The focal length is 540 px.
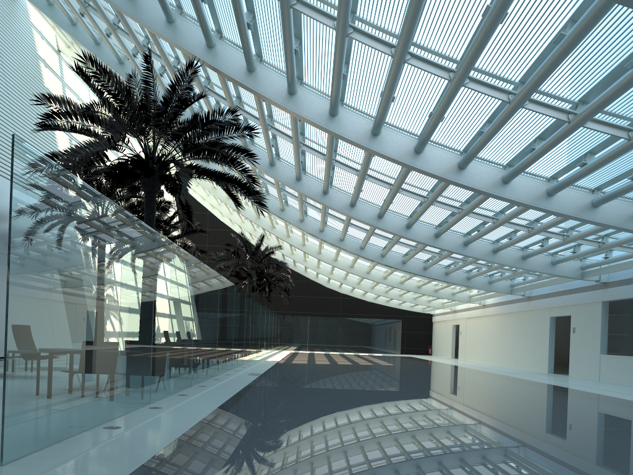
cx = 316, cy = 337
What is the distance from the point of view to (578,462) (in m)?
5.43

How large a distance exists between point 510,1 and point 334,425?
5424 mm

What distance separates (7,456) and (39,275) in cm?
157

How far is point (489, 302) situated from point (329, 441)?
964 inches

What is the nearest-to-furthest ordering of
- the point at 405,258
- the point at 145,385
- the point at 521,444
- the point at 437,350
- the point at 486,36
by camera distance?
1. the point at 521,444
2. the point at 486,36
3. the point at 145,385
4. the point at 405,258
5. the point at 437,350

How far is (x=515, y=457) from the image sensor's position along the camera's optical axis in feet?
18.1

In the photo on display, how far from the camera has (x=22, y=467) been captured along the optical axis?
14.0 ft

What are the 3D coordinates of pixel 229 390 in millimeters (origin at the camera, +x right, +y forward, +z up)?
(-1767, 10963, -1072)

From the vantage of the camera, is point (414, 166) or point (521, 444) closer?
point (521, 444)

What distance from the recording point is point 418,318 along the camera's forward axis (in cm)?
4210

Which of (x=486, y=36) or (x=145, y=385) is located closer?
(x=486, y=36)

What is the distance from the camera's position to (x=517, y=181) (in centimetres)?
1111

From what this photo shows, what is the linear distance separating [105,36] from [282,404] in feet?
42.5

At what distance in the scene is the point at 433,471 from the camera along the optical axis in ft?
15.8

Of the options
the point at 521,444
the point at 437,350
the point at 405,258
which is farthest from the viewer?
the point at 437,350

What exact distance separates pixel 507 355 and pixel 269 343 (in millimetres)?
13101

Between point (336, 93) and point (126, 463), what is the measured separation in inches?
317

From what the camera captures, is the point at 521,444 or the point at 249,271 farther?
the point at 249,271

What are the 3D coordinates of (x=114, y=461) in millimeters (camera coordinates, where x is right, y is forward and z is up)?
(-1774, 4724, -1080)

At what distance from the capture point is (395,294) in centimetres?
3545

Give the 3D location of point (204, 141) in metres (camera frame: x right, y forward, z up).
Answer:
(-2.42, 11.64, 4.24)

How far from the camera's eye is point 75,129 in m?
11.2

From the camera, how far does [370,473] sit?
4.67 m
